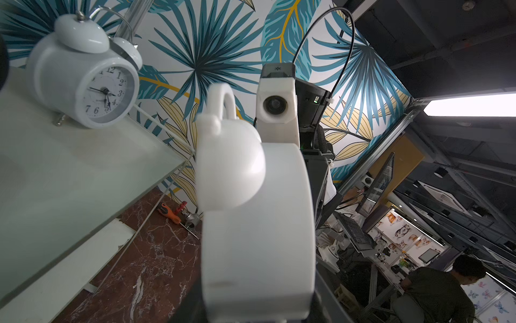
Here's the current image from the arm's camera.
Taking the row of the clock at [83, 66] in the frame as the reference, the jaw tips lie below it.
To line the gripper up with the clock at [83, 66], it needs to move 15.9 cm to the left.
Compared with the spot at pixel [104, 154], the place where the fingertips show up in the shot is lower.
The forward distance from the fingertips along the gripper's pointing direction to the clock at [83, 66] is 12.1 cm.
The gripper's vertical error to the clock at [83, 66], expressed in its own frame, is 8.6 cm up.
